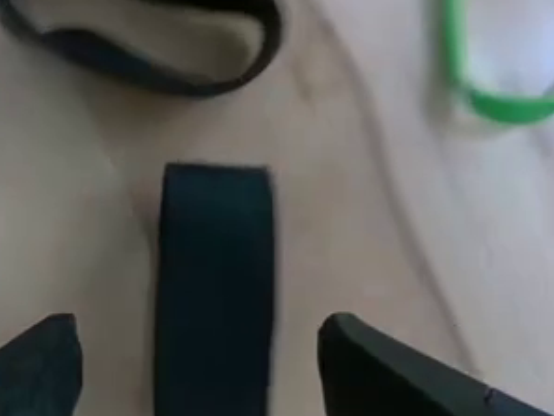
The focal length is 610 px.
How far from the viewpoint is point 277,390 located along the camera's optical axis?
0.126 metres

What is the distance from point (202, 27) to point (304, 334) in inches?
2.65

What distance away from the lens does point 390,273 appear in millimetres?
138

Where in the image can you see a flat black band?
[213,312]

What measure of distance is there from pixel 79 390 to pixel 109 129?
0.051 m

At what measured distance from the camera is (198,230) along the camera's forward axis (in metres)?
0.106

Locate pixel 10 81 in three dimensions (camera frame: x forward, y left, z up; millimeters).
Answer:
(113, 52, 25)

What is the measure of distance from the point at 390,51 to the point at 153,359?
0.085m

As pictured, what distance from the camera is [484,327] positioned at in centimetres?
14.5

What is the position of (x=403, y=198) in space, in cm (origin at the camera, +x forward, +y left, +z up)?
(14.1, -2.7, 0.2)

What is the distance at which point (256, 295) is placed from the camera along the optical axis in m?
0.107

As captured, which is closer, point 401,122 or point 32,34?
point 32,34

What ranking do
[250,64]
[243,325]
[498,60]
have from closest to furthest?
[243,325] → [250,64] → [498,60]

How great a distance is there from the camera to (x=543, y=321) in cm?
15.1

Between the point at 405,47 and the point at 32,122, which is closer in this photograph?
the point at 32,122

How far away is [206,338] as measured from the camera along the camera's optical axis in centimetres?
10.6

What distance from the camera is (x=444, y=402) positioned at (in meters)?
0.076
